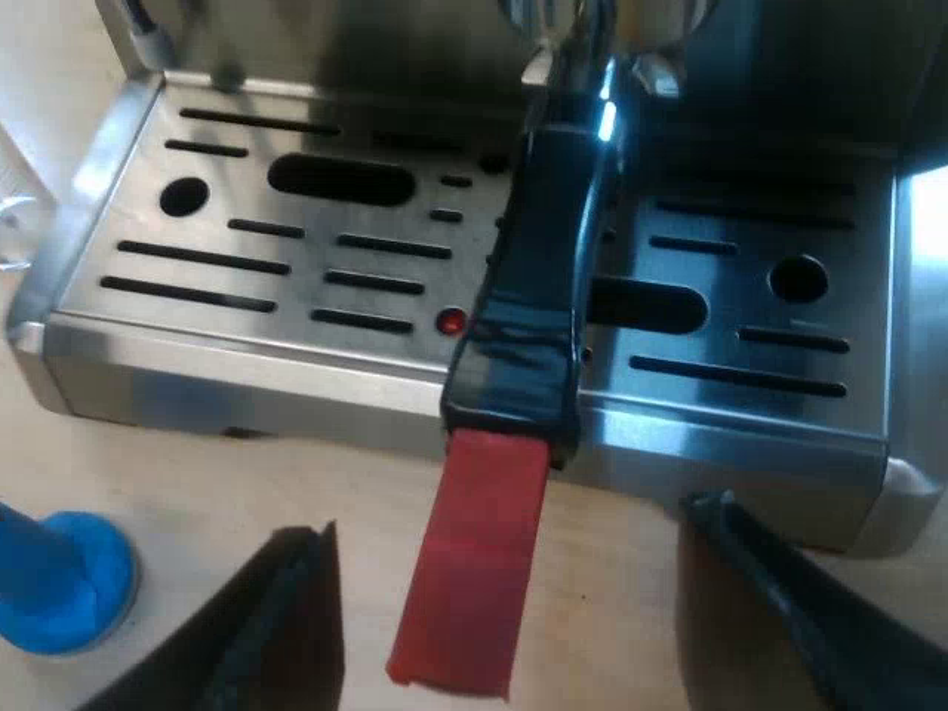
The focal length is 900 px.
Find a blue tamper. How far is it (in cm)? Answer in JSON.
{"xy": [67, 563], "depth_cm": 30.6}
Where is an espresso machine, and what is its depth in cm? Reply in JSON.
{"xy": [268, 258], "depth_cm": 32.5}
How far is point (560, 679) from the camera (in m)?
0.308
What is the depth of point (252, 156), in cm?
34.7
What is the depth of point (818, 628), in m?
0.086
